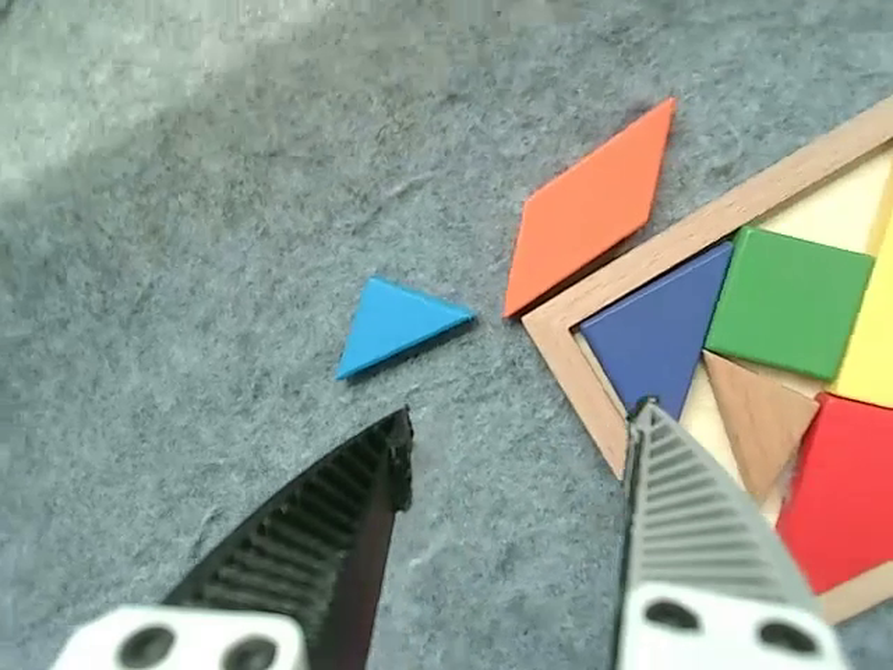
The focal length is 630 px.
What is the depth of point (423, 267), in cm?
19.8
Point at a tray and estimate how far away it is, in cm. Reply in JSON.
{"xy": [561, 331], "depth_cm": 18.5}
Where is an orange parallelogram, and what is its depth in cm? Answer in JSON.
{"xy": [593, 203], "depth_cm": 17.9}
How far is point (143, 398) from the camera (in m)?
0.216
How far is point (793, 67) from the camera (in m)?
0.177
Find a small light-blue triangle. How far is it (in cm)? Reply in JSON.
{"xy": [394, 321], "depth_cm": 19.1}
